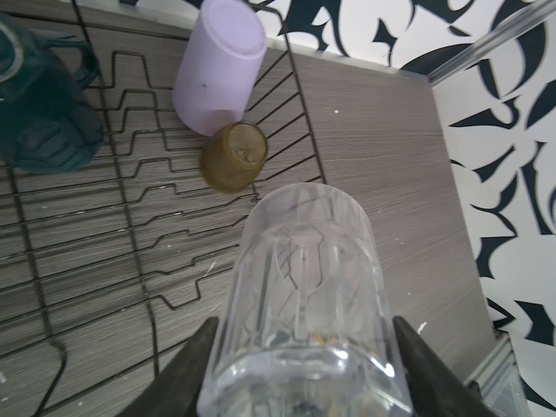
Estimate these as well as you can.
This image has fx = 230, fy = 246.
camera-to-surface at (47, 122) distance - 0.183 metres
farther target (the surface at (106, 322), the surface at (383, 210)) - The surface at (383, 210)
measured depth of the surface at (176, 284) - 0.294 metres
measured depth of the surface at (436, 289) - 0.511 metres
range offset the surface at (553, 362) behind the surface at (30, 342) - 0.296 metres
